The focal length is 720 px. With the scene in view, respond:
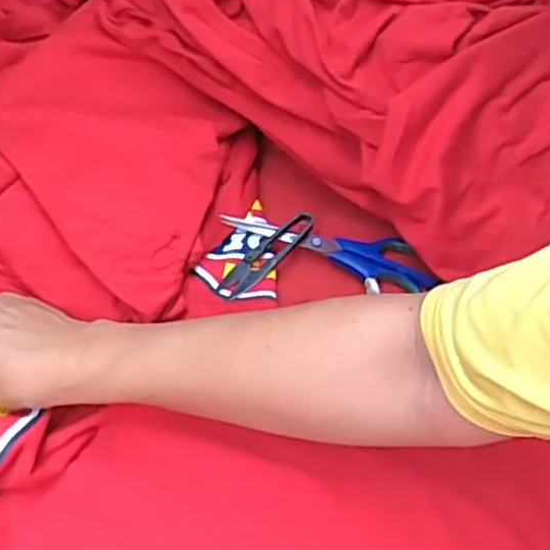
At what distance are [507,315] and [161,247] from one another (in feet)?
0.880

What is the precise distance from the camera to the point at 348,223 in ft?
2.017

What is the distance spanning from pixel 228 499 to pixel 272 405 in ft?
0.275

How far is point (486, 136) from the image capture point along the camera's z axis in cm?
53.0

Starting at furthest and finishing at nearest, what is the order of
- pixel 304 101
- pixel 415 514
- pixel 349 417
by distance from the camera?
pixel 304 101, pixel 415 514, pixel 349 417

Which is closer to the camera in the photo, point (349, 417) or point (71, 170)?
point (349, 417)

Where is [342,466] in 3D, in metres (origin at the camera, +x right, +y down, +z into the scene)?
(0.042, 0.119, 0.461)

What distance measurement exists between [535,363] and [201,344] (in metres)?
0.191

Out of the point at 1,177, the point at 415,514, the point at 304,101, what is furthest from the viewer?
the point at 304,101

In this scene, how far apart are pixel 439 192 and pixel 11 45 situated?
1.307ft

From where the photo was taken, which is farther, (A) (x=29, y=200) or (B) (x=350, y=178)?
(B) (x=350, y=178)

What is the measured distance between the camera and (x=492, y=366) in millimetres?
330

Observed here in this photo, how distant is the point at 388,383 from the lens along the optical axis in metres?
0.388

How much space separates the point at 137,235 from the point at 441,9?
280 millimetres

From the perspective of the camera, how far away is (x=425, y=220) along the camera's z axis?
20.98 inches

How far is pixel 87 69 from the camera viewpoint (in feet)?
1.896

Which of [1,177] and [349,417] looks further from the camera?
[1,177]

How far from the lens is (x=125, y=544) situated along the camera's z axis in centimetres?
43.7

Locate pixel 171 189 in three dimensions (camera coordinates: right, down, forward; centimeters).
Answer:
(-7.8, -6.5, 53.6)

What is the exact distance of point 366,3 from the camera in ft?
1.720

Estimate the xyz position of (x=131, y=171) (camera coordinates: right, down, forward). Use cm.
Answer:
(-10.6, -7.8, 52.6)

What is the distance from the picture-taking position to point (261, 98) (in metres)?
0.574

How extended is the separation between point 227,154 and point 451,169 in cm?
18.6
